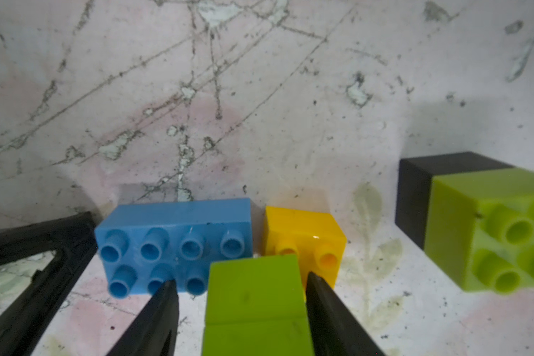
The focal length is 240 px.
1. If the image's left-right axis were kept as is, which side of the blue brick at (159, 242) would the lime green lego brick at (506, 218) be on: right or left? Return JSON.
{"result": "right"}
2. If the left half of the photo were blacked out, could you still see the lime green lego brick at (506, 218)? Return JSON.
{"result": "yes"}
3. Rotate this picture by 180°. Which side is the blue brick at (159, 242) on relative to the yellow-orange brick at (304, 233), right or left? Return JSON.
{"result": "right"}
